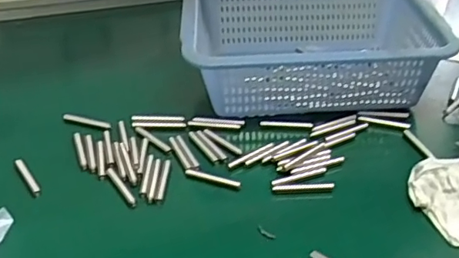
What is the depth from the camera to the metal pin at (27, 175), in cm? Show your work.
Opposite edges: (16, 159), (39, 195)
Physical size parallel to the image plane ≈ 4.1 cm
Size in the image = √((39 − 16)² + (195 − 159)²) = 43 px
Focal length ≈ 550 px
Depth = focal length × physical size / size in the image = 550 × 4.1 / 43 = 52.4 cm
